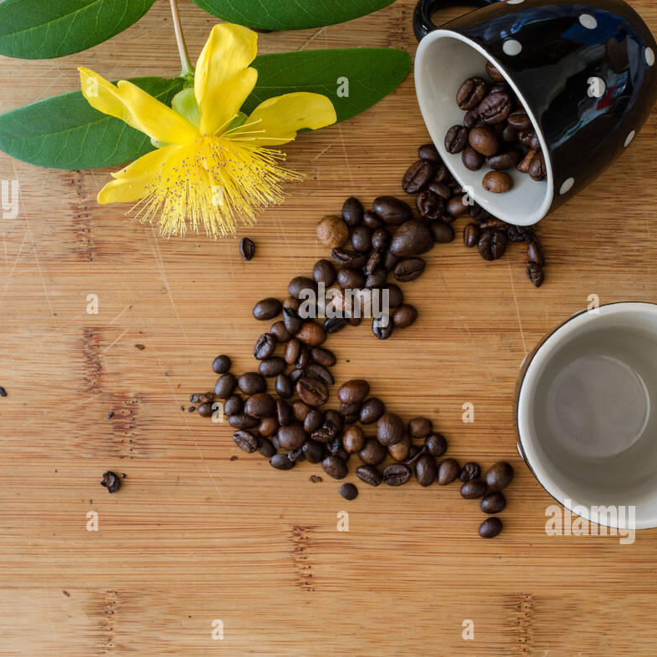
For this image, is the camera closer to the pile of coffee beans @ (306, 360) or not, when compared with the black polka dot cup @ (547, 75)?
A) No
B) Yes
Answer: A
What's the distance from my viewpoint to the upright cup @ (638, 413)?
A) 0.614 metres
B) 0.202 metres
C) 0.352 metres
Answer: C
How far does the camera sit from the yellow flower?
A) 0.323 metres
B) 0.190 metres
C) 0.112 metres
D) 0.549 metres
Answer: A
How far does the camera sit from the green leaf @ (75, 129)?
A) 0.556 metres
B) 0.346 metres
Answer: B
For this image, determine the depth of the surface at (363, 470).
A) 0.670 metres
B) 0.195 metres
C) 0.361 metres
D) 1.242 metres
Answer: C
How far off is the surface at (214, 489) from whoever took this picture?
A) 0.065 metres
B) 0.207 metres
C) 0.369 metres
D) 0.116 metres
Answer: C
